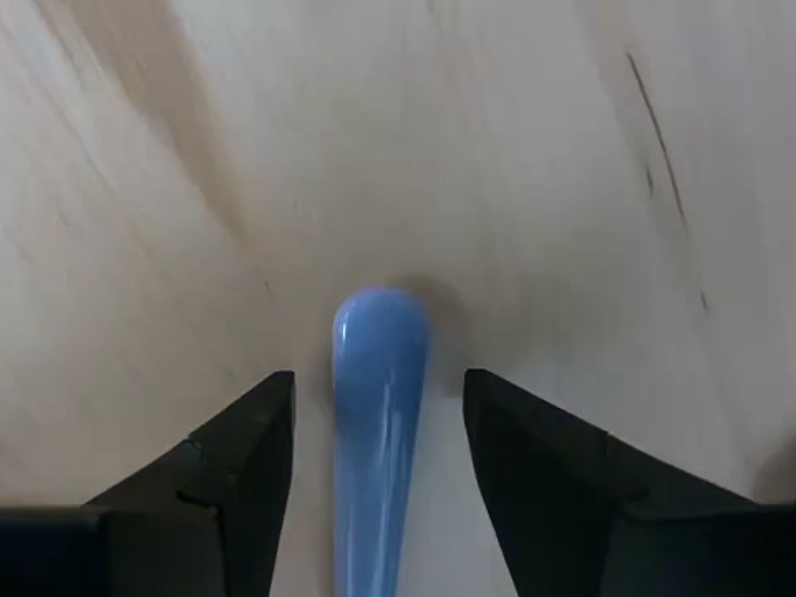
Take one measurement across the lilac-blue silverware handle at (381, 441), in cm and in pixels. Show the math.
Physical span ≈ 1.7 cm
Edge pixels: (335, 441), (415, 441)
Span in the image = 415 - 335 = 80 px
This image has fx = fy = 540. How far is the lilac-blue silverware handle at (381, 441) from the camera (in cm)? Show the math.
Depth = focal length · physical span / span in the image = 540 · 1.7 / 80 = 11.5 cm
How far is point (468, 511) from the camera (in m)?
0.12
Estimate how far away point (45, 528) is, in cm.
3.4
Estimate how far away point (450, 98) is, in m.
0.10
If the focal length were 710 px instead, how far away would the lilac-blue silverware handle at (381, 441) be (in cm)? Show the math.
Depth = focal length · physical span / span in the image = 710 · 1.7 / 80 = 15.1 cm
